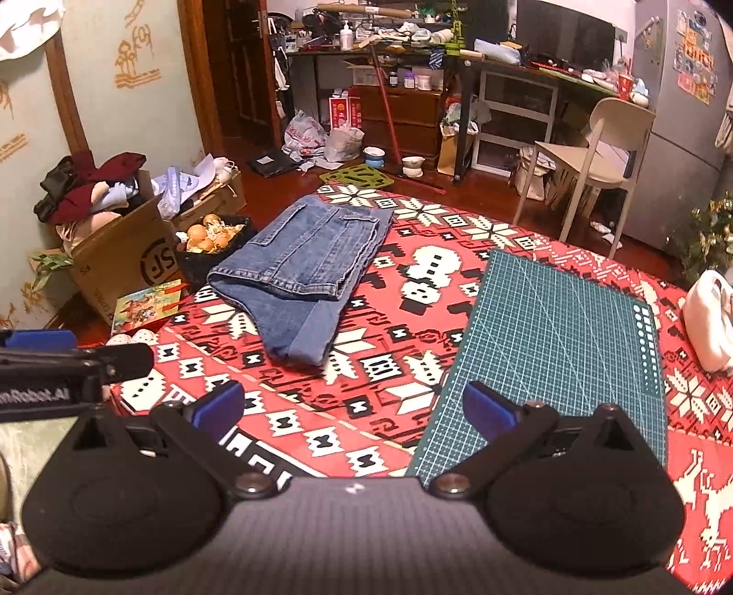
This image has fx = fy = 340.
<question>Checking: how far is the green cutting mat at [559, 348] from point [556, 107]? Roughly is fine.</question>
<answer>1.9 metres</answer>
<question>Farther one, point [517, 112] or the green cutting mat at [559, 348]?</question>
<answer>point [517, 112]</answer>
<question>Give me the depth of point [556, 107]. Roughly is fine.</question>
<answer>1.5 metres</answer>
